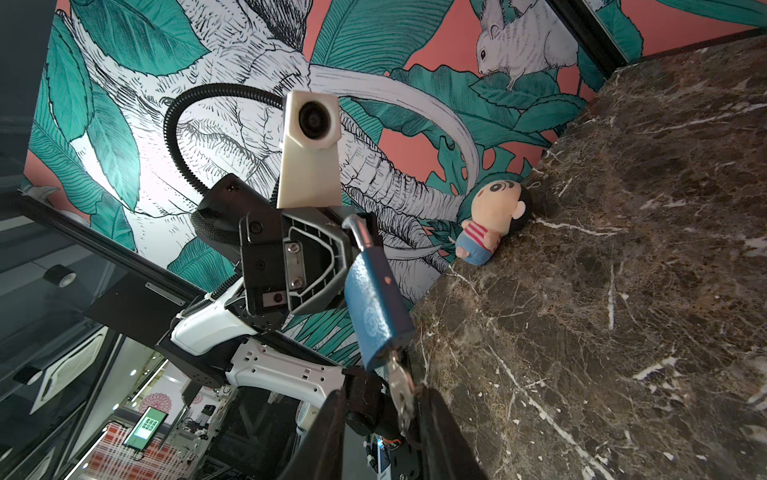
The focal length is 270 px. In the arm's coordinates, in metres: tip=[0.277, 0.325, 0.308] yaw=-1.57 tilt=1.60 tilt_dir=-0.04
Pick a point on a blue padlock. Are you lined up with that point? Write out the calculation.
Blue padlock: at (384, 329)
Going straight down, the gripper lands: below the picture
Gap right in the picture ≈ 0.020 m
Gap up in the picture ≈ 0.008 m
Picture right, in the arm's axes = (cos(yaw), sin(yaw)) = (cos(-1.57), sin(-1.57)) = (0.001, -1.000)
Picture up, in the arm's axes = (-sin(yaw), cos(yaw)) = (1.000, 0.001)
Move = gap right · picture right + gap up · picture up = 0.020 · (0.001, -1.000) + 0.008 · (1.000, 0.001) = (0.008, -0.020) m
Target = tip + move = (0.277, 0.325) + (0.008, -0.020) = (0.285, 0.305) m
Length of the move = √(0.008² + (-0.020)²) = 0.022 m
Lined up (within 0.02 m)? 0.022 ≥ 0.02, so no
